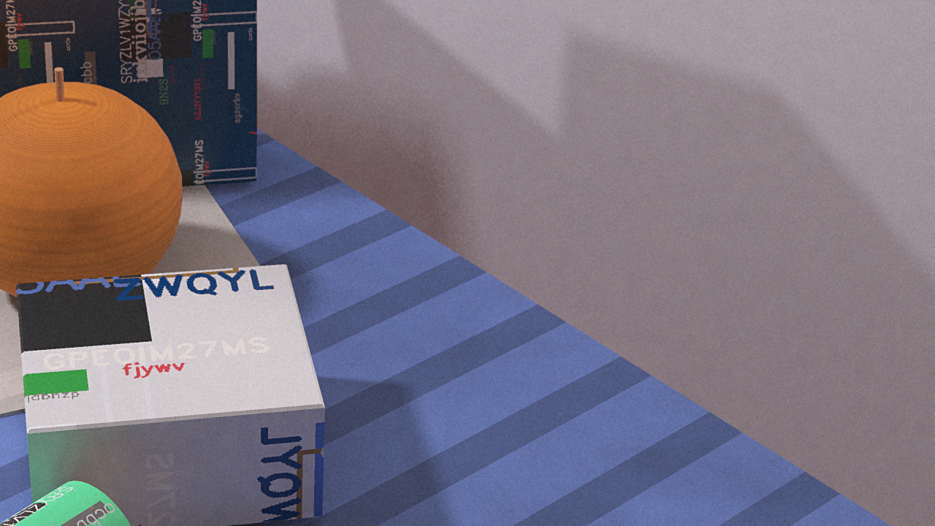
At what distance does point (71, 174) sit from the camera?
607 millimetres

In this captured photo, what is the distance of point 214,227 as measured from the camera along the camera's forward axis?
0.690m

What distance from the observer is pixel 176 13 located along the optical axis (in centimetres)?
67.4

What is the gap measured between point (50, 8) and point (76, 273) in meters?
0.097

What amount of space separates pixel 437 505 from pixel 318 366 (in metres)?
0.073

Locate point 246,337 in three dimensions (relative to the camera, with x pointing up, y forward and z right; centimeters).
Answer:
(-2.0, 57.2, -6.0)

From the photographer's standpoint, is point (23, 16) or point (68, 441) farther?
point (23, 16)

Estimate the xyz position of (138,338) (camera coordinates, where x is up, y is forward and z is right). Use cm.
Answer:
(-2.1, 56.9, -9.0)

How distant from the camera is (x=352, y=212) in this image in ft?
2.312

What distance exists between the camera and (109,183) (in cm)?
61.0

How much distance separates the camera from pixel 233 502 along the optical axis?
1.835ft

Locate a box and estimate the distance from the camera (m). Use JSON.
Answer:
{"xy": [174, 395], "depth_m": 0.548}

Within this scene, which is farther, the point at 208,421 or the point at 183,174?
the point at 183,174

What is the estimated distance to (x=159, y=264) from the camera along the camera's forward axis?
670 mm

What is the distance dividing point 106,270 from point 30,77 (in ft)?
0.294

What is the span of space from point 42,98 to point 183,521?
14.3cm

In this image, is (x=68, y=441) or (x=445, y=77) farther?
(x=445, y=77)

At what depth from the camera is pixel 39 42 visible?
668mm
